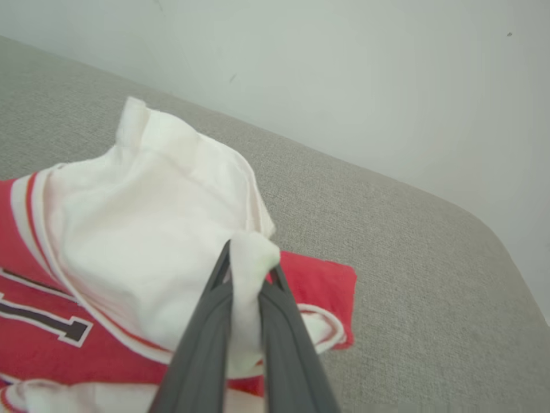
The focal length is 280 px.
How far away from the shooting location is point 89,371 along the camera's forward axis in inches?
4.91

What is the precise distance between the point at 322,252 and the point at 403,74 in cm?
38.4

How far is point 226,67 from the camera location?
51.9 cm

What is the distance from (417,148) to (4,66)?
63.6cm

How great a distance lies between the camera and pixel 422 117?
50.3cm

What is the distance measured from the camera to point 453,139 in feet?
1.687

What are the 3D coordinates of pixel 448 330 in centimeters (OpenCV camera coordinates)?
(13.4, 9.6, 22.6)

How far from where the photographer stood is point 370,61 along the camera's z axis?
0.468 m

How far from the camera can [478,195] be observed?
0.566m

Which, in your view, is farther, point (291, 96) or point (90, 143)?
point (291, 96)

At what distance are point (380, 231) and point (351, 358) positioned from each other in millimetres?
137

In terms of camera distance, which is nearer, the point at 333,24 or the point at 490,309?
the point at 490,309

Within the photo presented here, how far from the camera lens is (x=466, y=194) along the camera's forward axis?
571 mm

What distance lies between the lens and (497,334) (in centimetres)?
24.6

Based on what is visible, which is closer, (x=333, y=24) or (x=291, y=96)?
(x=333, y=24)

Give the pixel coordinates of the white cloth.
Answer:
(153, 229)

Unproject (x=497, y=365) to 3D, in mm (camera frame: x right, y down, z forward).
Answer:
(170, 121, 222)

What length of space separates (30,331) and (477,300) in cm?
33.8
